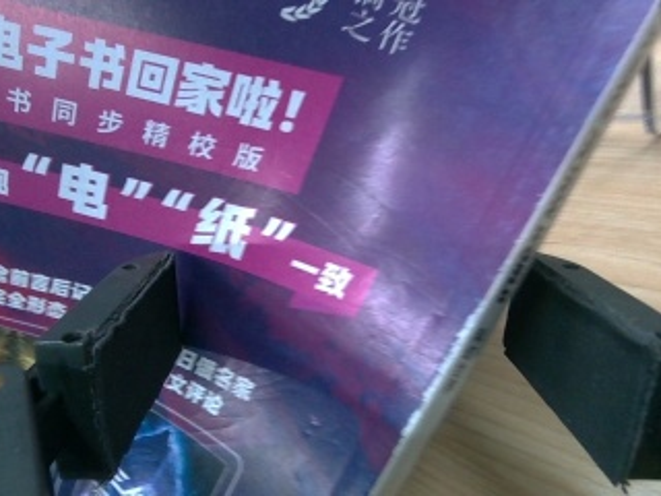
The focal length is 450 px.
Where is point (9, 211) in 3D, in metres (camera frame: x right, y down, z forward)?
(-0.077, -0.009, 0.103)

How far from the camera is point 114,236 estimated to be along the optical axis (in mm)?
103

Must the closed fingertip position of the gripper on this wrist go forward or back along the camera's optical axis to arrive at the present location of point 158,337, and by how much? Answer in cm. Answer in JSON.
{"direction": "back", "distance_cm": 3.5}

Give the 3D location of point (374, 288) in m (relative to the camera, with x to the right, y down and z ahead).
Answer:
(0.010, 0.009, 0.099)

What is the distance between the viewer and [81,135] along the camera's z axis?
99 mm

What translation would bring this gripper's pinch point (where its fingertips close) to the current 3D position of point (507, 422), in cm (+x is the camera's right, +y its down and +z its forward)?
(4.9, 4.4, 2.0)

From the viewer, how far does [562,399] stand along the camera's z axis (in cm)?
7.7

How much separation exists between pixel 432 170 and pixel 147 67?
0.066 m

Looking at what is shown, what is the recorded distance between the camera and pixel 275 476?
0.343ft

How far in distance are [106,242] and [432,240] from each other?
0.075 m

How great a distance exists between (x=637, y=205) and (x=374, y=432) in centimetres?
13.8

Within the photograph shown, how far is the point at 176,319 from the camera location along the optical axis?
8.6cm

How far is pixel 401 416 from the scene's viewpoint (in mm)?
99

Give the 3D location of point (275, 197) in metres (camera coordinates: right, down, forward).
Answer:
(-0.012, -0.011, 0.101)

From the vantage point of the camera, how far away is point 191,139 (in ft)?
0.326

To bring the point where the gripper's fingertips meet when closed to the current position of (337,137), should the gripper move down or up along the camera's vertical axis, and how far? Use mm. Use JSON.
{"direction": "up", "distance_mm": 31}

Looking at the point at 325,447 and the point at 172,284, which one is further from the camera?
the point at 325,447

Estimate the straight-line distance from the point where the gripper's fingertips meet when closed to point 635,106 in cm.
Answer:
17.7

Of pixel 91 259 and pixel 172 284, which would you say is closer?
pixel 172 284

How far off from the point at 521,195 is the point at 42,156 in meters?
0.106

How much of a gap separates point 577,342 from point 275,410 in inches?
2.59

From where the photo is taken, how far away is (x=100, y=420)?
6.1 cm

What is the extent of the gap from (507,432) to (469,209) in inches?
2.92

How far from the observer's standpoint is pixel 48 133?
9.9 centimetres
